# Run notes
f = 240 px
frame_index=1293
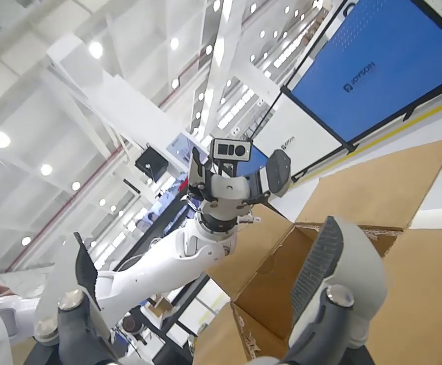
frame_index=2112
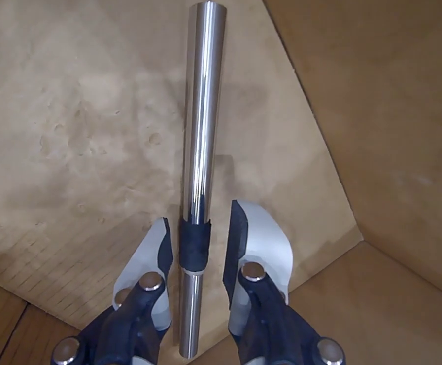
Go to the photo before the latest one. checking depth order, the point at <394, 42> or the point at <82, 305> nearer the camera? The point at <82, 305>.
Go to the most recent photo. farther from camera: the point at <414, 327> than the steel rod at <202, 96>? Yep.
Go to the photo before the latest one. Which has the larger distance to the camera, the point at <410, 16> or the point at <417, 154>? The point at <410, 16>.
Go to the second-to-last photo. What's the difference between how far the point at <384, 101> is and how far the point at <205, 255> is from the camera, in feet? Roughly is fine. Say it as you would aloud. Six feet.
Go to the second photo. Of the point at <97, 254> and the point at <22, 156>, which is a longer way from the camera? The point at <97, 254>.
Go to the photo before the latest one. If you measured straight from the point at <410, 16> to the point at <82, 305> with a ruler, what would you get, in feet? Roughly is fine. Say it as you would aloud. Eight feet.
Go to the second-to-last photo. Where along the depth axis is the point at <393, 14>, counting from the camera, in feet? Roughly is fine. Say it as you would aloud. Six feet.
